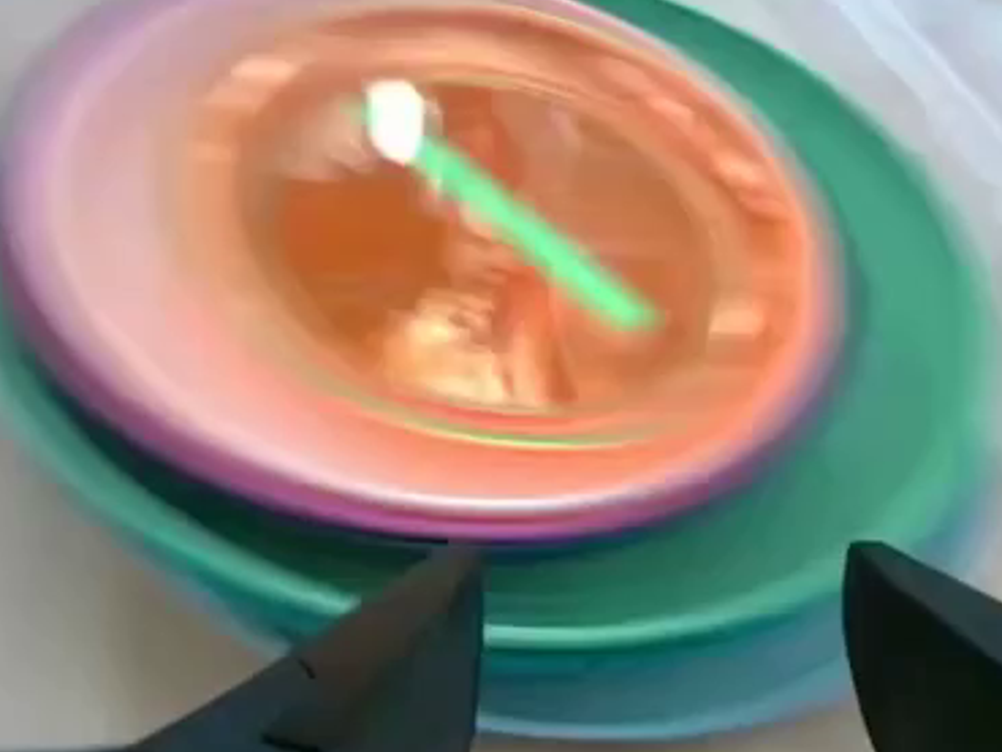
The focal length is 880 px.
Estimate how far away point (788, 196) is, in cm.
22.7
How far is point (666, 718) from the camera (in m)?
0.18
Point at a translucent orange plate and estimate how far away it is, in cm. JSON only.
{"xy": [473, 332], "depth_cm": 19.7}
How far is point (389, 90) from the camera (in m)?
0.23
